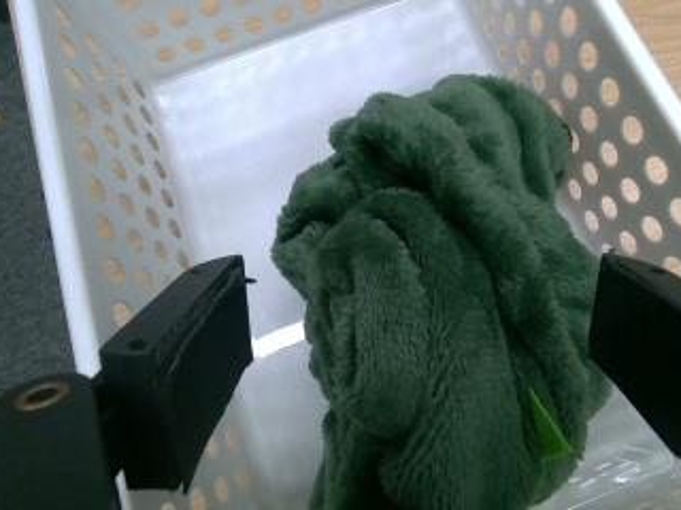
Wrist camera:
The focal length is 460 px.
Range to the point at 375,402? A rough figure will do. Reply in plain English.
The point at 375,402 sits about 0.10 meters away.
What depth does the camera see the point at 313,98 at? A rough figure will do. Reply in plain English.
Around 0.21 meters.
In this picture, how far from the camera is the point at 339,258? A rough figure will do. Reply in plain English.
Roughly 0.11 meters from the viewpoint.
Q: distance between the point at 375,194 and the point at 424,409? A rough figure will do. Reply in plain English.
Looks like 0.05 meters.
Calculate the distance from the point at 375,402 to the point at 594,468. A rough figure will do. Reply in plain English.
It's about 0.12 meters.
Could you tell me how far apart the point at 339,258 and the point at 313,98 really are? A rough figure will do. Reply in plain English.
0.13 meters or so.
